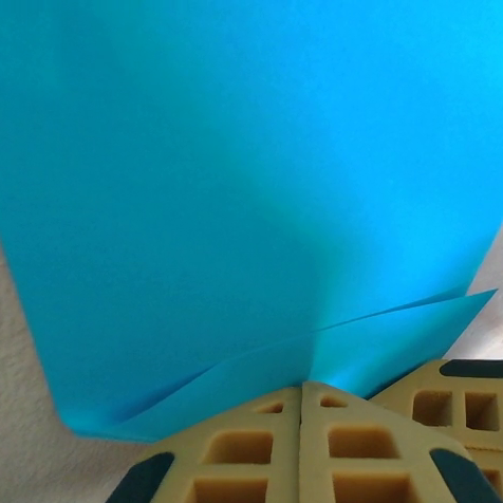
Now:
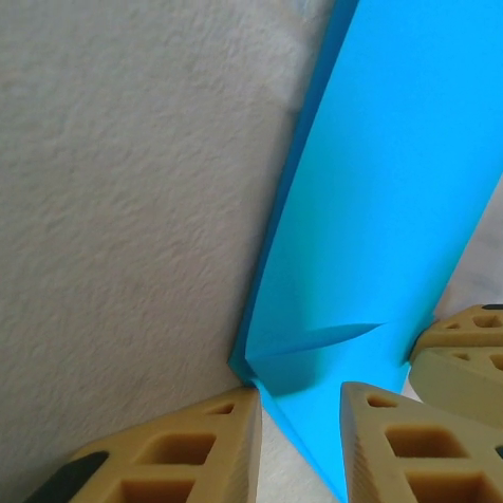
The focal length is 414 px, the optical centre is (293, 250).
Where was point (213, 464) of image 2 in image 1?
on the gripper
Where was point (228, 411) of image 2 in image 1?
on the gripper
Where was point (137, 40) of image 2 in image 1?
out of view
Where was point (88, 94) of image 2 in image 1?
out of view
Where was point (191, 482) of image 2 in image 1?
on the gripper
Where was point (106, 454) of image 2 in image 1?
on the gripper
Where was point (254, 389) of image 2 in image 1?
on the gripper
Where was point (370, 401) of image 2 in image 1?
on the gripper
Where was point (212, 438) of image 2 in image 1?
on the gripper
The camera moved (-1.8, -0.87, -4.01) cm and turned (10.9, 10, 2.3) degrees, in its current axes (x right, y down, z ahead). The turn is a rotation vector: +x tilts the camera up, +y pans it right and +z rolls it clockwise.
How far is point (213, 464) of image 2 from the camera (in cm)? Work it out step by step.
In image 1: it moves with the camera, so can't triangulate
Estimated depth: about 6.1 cm
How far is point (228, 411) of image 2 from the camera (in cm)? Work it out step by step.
In image 1: it moves with the camera, so can't triangulate
Estimated depth: about 8.0 cm
